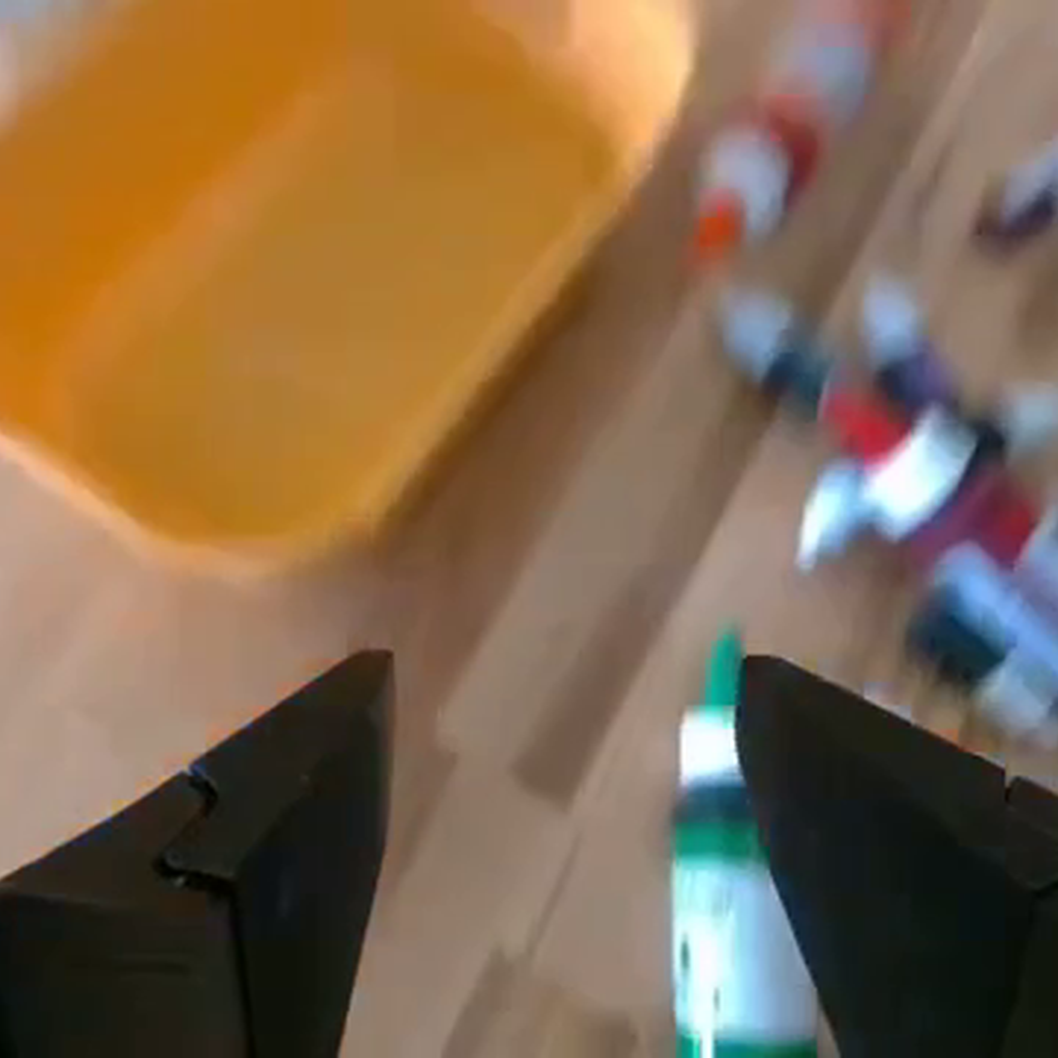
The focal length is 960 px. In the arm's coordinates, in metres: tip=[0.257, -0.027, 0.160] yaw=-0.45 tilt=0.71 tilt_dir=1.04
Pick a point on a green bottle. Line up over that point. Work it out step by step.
Green bottle: at (724, 886)
Going straight down, the gripper lands at: (492, 812)
Offset right in the image ≈ 0.057 m
Offset up in the image ≈ -0.020 m
Image right, in the arm's axes = (cos(yaw), sin(yaw)) = (cos(-0.45), sin(-0.45)) = (0.900, -0.435)
Image up, in the arm's axes = (-sin(yaw), cos(yaw)) = (0.435, 0.900)
Move = offset right · image right + offset up · image up = 0.057 · (0.900, -0.435) + (-0.020) · (0.435, 0.900) = (0.043, -0.043) m
New position = tip + move = (0.257, -0.027) + (0.043, -0.043) = (0.300, -0.070) m
Length of the move = √(0.043² + (-0.043)²) = 0.061 m
Lined up before the move (within 0.02 m)? 0.061 ≥ 0.02, so no
